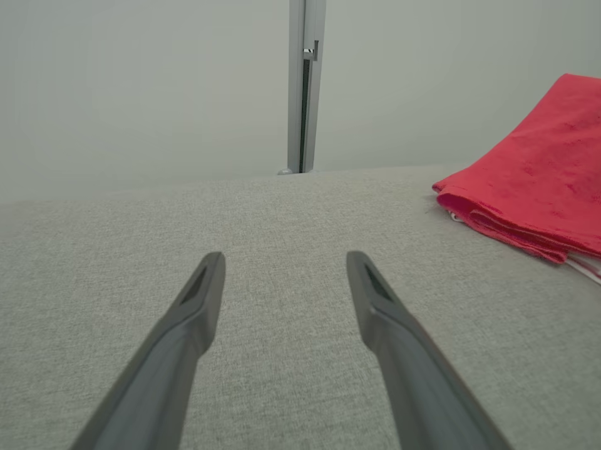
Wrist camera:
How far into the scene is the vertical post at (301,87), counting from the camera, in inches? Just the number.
25.6
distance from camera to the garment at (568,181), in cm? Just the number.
27.8
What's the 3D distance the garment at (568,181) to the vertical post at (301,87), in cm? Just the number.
50.9
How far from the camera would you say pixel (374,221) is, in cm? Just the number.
29.0
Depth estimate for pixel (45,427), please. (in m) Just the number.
0.132
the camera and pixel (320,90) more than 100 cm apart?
No.
